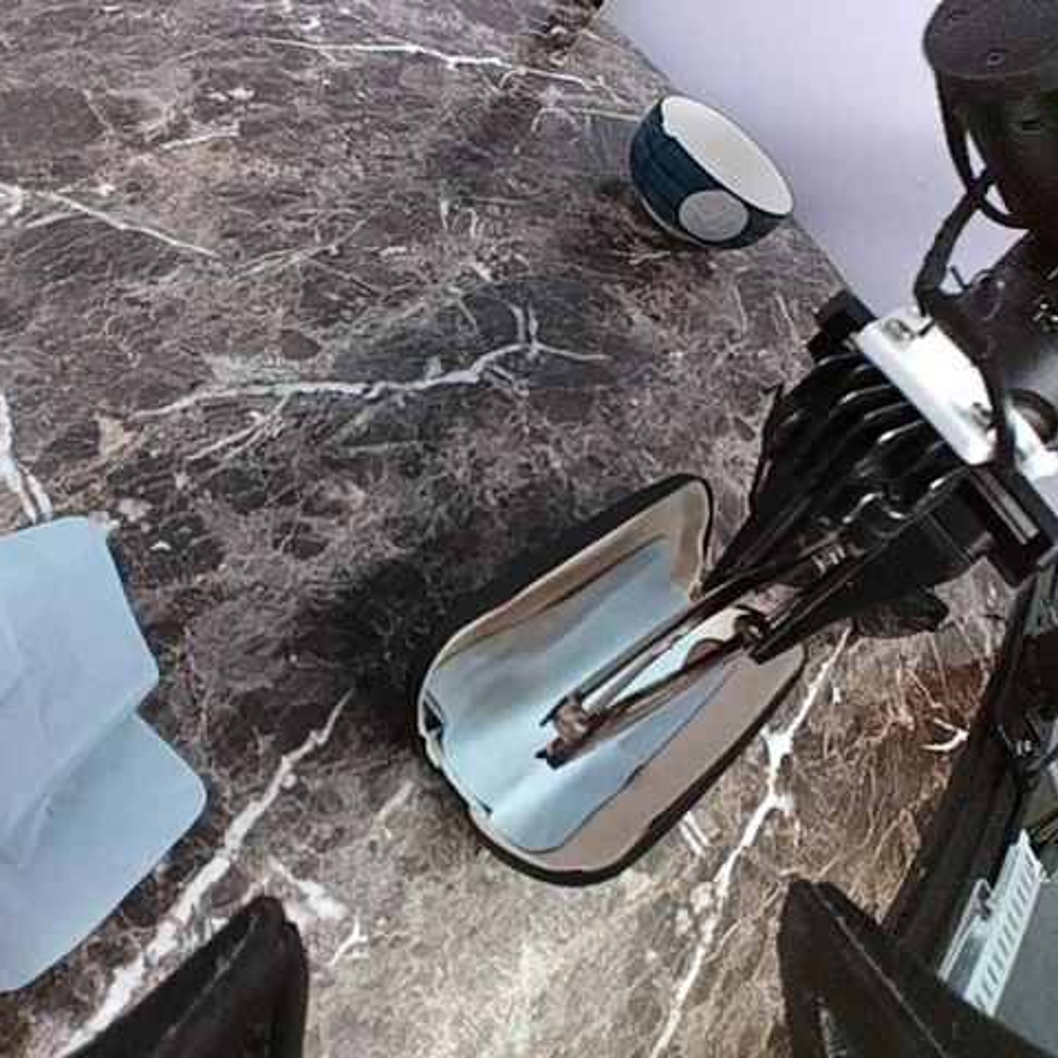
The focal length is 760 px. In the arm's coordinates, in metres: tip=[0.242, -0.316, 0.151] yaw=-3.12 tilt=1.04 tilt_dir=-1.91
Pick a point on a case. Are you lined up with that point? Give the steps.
Case: pixel (530, 638)
Where the gripper would land if lowered straight down: (301, 920)
Error right in the image ≈ 0.066 m
Error up in the image ≈ 0.098 m
Image right, in the arm's axes = (cos(yaw), sin(yaw)) = (cos(-3.12), sin(-3.12)) = (-1.000, -0.022)
Image up, in the arm's axes = (-sin(yaw), cos(yaw)) = (0.022, -1.000)
Move = error right × image right + error up × image up = 0.066 × (-1.000, -0.022) + 0.098 × (0.022, -1.000) = (-0.064, -0.099) m
New position = tip + move = (0.242, -0.316) + (-0.064, -0.099) = (0.178, -0.415) m
Distance to move = √((-0.064)² + (-0.099)²) = 0.118 m
Lined up (within 0.02 m)? 0.118 ≥ 0.02, so no
